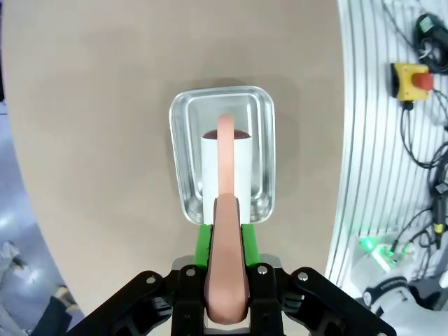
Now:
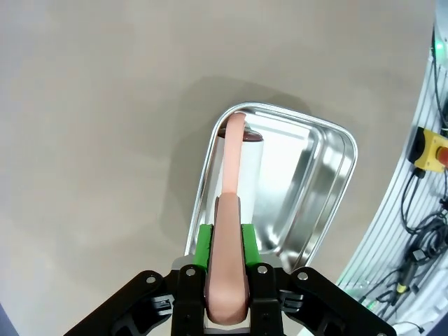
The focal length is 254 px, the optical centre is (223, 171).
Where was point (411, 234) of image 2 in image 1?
[428, 169]
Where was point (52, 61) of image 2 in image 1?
[76, 105]
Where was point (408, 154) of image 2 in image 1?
[390, 91]
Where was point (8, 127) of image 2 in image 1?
[59, 154]
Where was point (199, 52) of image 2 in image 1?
[157, 72]
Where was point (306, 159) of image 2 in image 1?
[254, 117]
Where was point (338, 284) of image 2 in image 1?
[368, 233]
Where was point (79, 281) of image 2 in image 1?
[128, 254]
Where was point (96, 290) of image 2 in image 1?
[142, 259]
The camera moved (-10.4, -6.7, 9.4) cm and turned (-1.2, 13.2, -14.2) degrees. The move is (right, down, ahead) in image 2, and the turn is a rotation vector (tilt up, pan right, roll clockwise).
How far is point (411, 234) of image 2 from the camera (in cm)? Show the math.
In image 1: (428, 169)
Lens distortion: too large to triangulate
Depth by eye ≈ 53.0 cm
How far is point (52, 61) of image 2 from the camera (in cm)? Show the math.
In image 1: (76, 105)
Lens distortion: too large to triangulate
Depth by eye ≈ 19.0 cm
